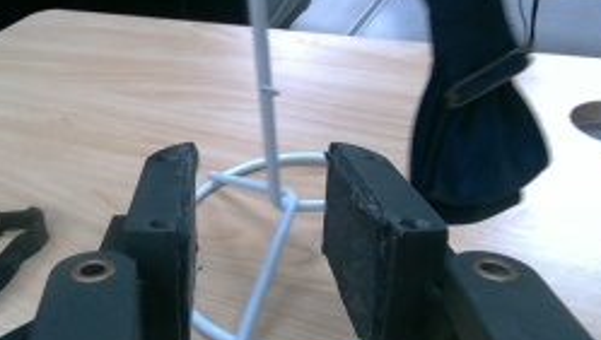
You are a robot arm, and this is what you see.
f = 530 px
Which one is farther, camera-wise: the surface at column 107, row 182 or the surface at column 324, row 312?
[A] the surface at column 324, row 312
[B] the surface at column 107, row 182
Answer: B
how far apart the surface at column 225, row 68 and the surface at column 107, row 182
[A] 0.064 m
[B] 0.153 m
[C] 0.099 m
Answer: B
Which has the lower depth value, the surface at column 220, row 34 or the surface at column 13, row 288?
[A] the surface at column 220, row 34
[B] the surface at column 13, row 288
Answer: B
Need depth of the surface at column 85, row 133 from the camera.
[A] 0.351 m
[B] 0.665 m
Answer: A
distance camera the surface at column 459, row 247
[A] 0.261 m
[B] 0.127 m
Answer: A
